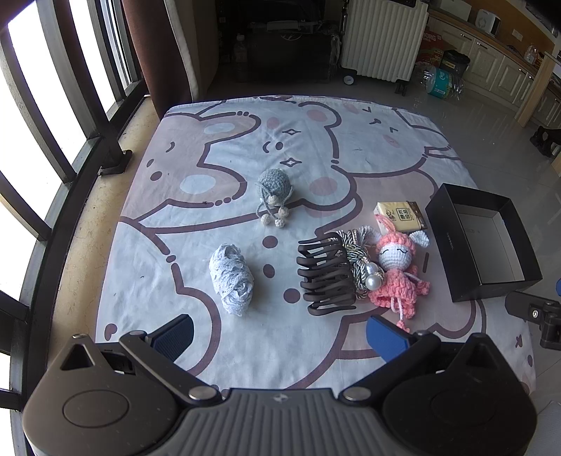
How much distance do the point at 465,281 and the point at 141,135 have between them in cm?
80.4

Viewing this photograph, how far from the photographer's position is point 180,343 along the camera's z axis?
0.367 feet

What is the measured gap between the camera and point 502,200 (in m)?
0.367

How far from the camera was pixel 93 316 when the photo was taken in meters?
0.361

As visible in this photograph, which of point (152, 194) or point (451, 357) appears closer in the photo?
point (451, 357)

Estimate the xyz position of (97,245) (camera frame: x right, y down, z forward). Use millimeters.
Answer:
(-361, -22, 428)

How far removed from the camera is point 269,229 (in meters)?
0.378

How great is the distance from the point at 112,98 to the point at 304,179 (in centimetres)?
56.7

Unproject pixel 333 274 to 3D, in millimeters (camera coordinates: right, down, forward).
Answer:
(63, 21, 302)

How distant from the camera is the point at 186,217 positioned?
39.1cm

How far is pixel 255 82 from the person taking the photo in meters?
0.939

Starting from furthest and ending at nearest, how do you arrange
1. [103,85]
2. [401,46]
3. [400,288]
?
[401,46] → [103,85] → [400,288]

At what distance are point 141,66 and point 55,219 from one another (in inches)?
15.96

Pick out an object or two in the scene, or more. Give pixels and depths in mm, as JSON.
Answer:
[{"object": "empty black box", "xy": [452, 241], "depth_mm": 334}, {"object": "brown curtain", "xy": [154, 52], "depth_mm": 406}, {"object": "pink crocheted doll", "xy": [396, 266], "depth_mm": 318}, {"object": "grey crocheted toy", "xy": [274, 187], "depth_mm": 361}, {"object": "cartoon-print cloth", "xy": [217, 147], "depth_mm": 470}, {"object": "tissue pack", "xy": [400, 214], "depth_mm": 369}]

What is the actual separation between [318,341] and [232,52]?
1.132m

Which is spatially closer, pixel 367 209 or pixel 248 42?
pixel 367 209

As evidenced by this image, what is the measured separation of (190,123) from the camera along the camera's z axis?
51.5cm

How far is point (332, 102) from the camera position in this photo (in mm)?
557
